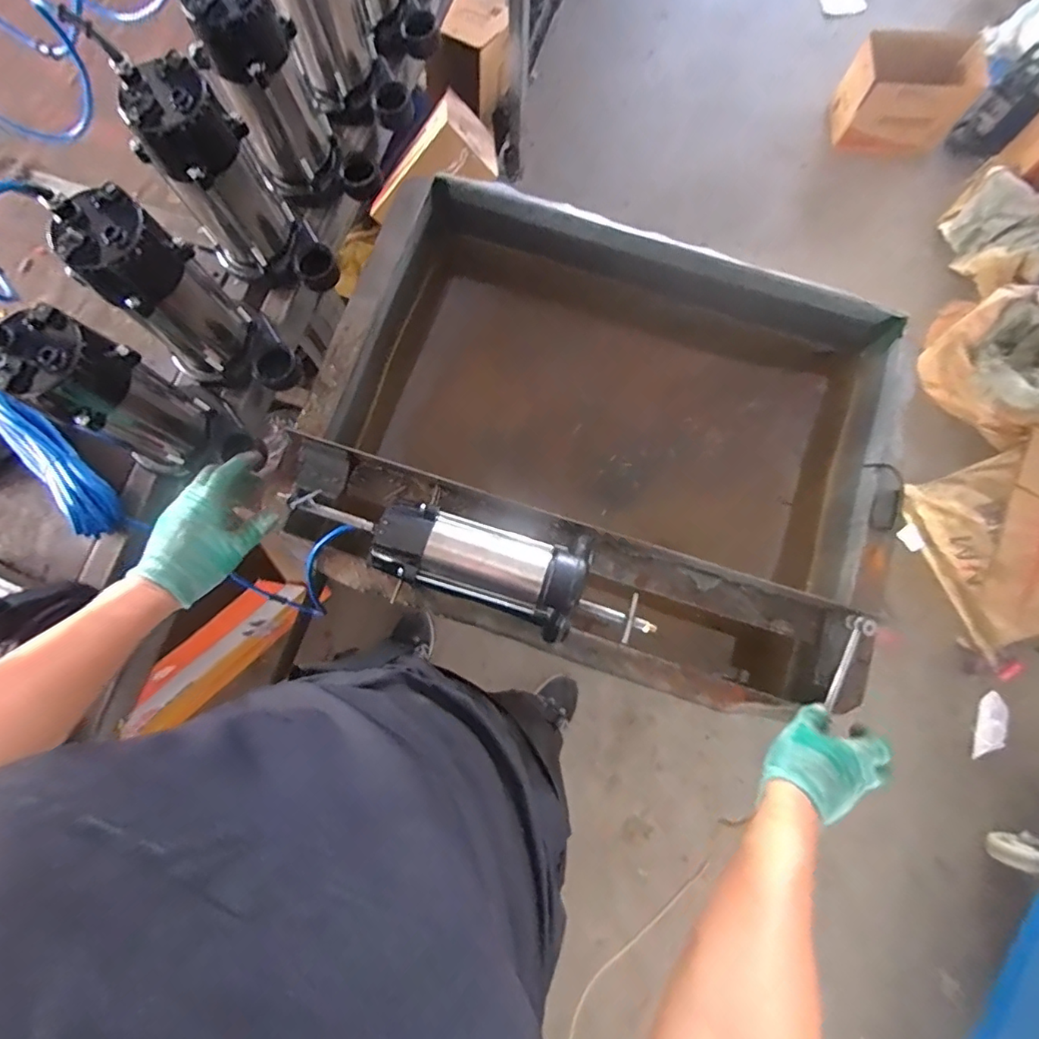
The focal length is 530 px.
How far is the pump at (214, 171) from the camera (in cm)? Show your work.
Endpoints: (123, 60), (312, 290)
True size ≈ 34.7 cm
Size in pixels = sqrt((312 - 123)^2 + (290 - 60)^2) = 298 px
Depth = focal length * true size / size in pixels = 530 * 34.7 / 298 = 61.7 cm
